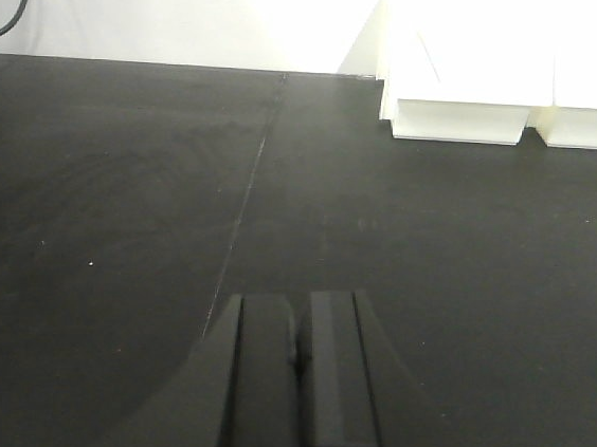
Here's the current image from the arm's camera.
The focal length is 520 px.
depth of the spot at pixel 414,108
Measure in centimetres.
52.3 centimetres
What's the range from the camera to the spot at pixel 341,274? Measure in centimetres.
36.8 centimetres
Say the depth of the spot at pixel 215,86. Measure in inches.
25.9 inches
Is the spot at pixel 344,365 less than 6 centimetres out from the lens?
no
